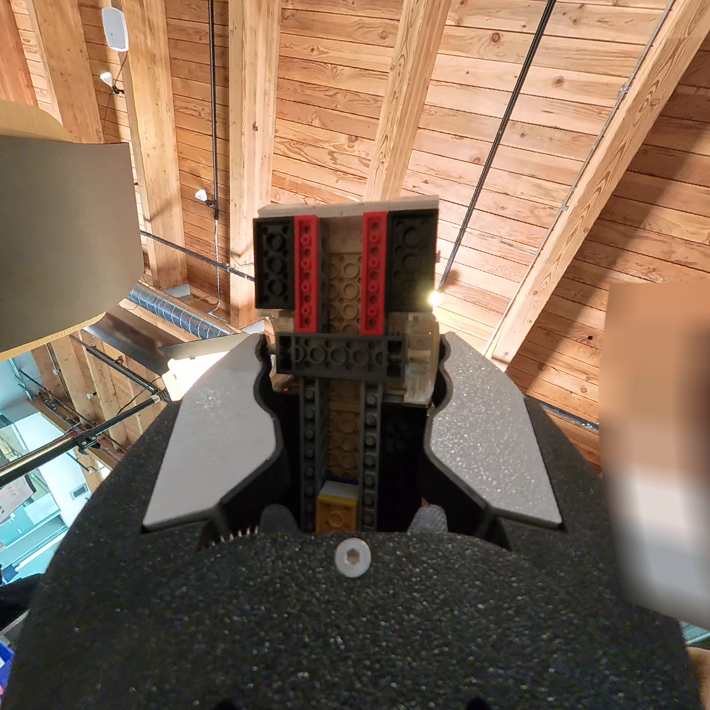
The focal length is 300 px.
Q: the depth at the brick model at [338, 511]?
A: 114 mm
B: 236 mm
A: A
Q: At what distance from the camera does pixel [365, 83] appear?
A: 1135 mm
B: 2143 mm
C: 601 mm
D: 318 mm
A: B
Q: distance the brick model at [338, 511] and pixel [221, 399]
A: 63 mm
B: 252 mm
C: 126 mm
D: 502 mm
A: A
